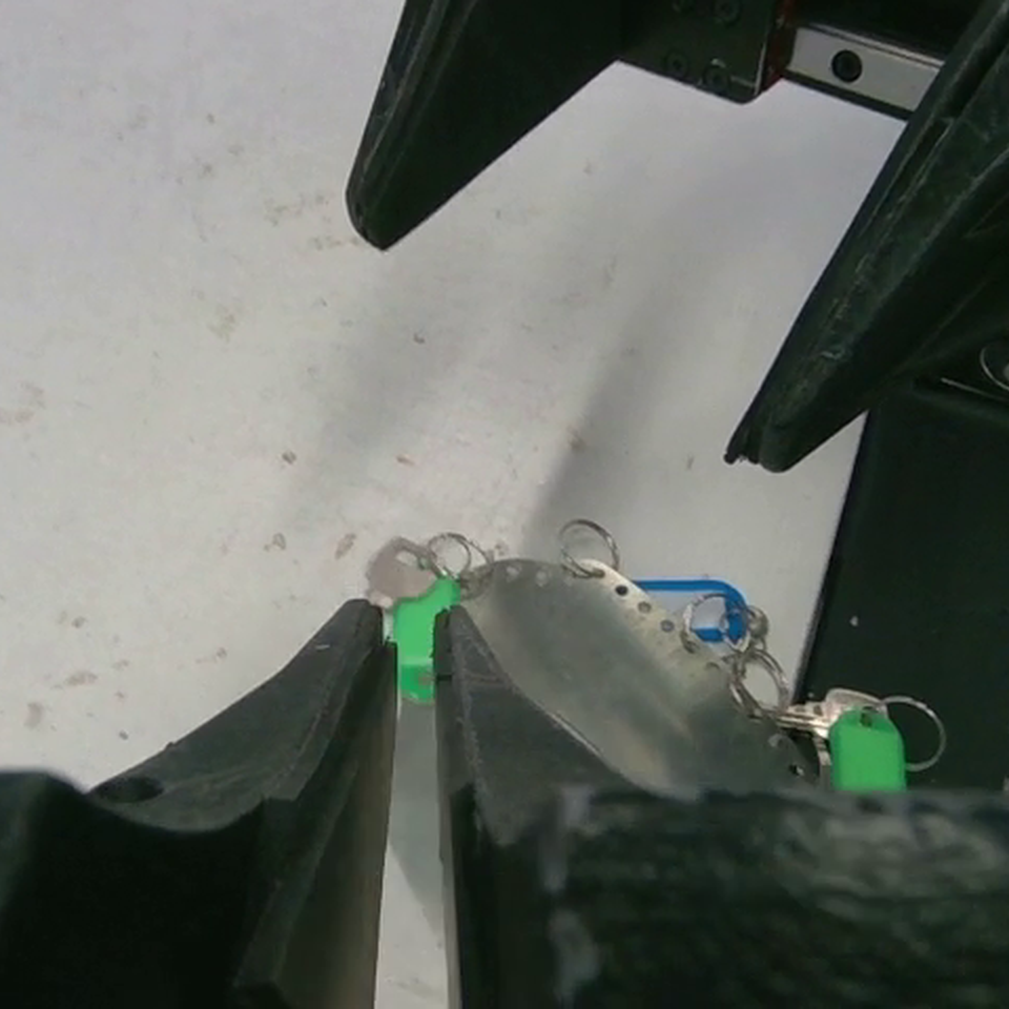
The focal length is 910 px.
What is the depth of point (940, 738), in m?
0.283
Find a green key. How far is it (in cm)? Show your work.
Location: (867, 751)
Edge pixels: (831, 751), (902, 748)
Apparent size = √((902 - 831)² + (751 - 748)²) = 71 px
Physical size ≈ 2.2 cm
Depth = focal length × physical size / apparent size = 910 × 2.2 / 71 = 28.2 cm
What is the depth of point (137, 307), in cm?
38.4
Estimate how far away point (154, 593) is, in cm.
30.9
